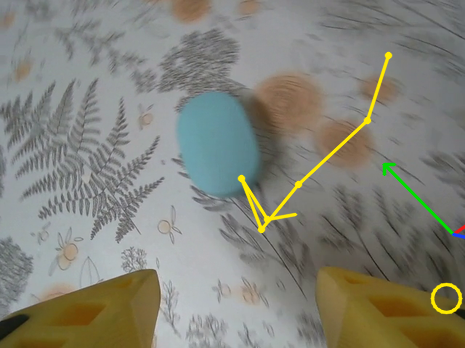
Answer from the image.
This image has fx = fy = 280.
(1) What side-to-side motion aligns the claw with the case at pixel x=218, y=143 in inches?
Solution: Left 0.4 inches
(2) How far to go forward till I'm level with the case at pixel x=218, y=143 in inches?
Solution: 2.8 inches
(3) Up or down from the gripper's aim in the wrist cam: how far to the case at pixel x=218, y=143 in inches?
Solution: Up 0.9 inches
